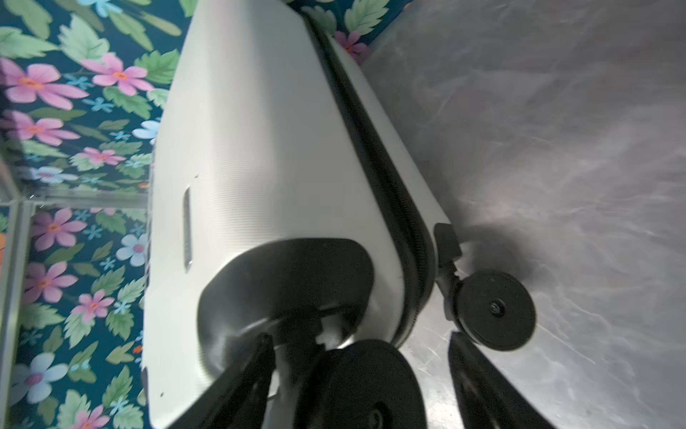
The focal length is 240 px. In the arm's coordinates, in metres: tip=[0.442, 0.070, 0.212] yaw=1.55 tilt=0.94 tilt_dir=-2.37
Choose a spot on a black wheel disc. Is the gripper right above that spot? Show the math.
Black wheel disc: at (496, 311)
Where the gripper would land: (470, 293)
Offset right in the picture ≈ 0.014 m
Offset up in the picture ≈ -0.012 m
Picture right, in the arm's axes = (cos(yaw), sin(yaw)) = (cos(1.55), sin(1.55)) = (0.021, 1.000)
Picture up, in the arm's axes = (-sin(yaw), cos(yaw)) = (-1.000, 0.021)
Move = offset right · picture right + offset up · picture up = 0.014 · (0.021, 1.000) + (-0.012) · (-1.000, 0.021) = (0.012, 0.014) m
Target = tip + move = (0.442, 0.070) + (0.012, 0.014) = (0.454, 0.084) m
Distance to move = √(0.012² + 0.014²) = 0.018 m
Lined up (within 0.02 m)? 0.018 < 0.02, so yes
